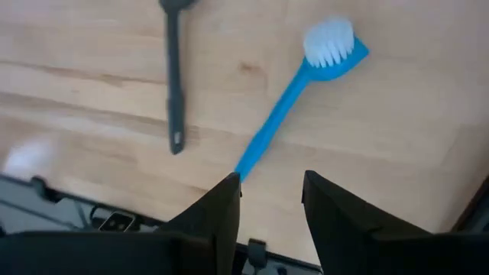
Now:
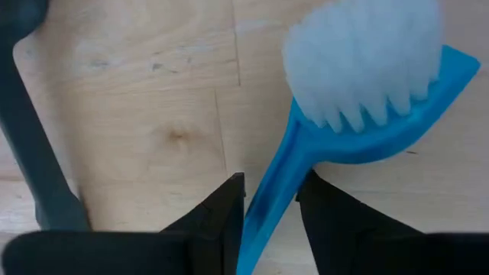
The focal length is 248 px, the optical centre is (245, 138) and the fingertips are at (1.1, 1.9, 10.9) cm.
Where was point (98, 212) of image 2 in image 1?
[191, 105]
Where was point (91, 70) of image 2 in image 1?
[209, 28]
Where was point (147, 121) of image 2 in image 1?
[231, 58]
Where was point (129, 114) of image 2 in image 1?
[223, 53]
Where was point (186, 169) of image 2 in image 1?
[246, 84]
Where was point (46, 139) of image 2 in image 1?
[178, 61]
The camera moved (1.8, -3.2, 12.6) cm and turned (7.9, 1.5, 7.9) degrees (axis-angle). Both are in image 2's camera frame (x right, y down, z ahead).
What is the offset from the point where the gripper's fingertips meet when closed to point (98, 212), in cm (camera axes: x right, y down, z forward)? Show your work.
In image 1: (191, 105)
Lens distortion: small
Without the rotation = (191, 105) rotated by (-7.9, -1.5, -7.9) degrees = (183, 147)
Disparity in x = 183 - 98 = 85 px
Pixels from centre = 183 - 245 = -62 px
Depth = (focal length * move right - pixels from centre * move ahead) / disparity = (248 * 1.8 - (-62) * 12.6) / 85 = (446.4 - (-781.2)) / 85 = 1227.6 / 85 = 14.4 cm
Right of the camera = (x - centre x) * depth / focal length = (98 - 245) * 14.4 / 248 = -8.5 cm
Down from the camera = (y - centre y) * depth / focal length = (212 - 138) * 14.4 / 248 = 4.3 cm
Offset = (right, down, depth) - fingertips = (-8.5, 4.3, 14.4) - (1.1, 1.9, 10.9) = (-9.6, 2.4, 3.5) cm
Would closing now pinch that exact spot? no
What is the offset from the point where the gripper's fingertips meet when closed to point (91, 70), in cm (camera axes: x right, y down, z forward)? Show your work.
In image 1: (209, 28)
Lens distortion: small
Without the rotation = (209, 28) rotated by (-7.9, -1.5, -7.9) degrees = (192, 72)
Disparity in x = 192 - 91 = 101 px
Pixels from centre = 192 - 245 = -53 px
Depth = (focal length * move right - pixels from centre * move ahead) / disparity = (248 * 1.8 - (-53) * 12.6) / 101 = (446.4 - (-667.8)) / 101 = 1114.2 / 101 = 11.0 cm
Right of the camera = (x - centre x) * depth / focal length = (91 - 245) * 11.0 / 248 = -6.8 cm
Down from the camera = (y - centre y) * depth / focal length = (70 - 138) * 11.0 / 248 = -3.0 cm
Offset = (right, down, depth) - fingertips = (-6.8, -3.0, 11.0) - (1.1, 1.9, 10.9) = (-7.9, -4.9, 0.1) cm
Would closing now pinch that exact spot? no
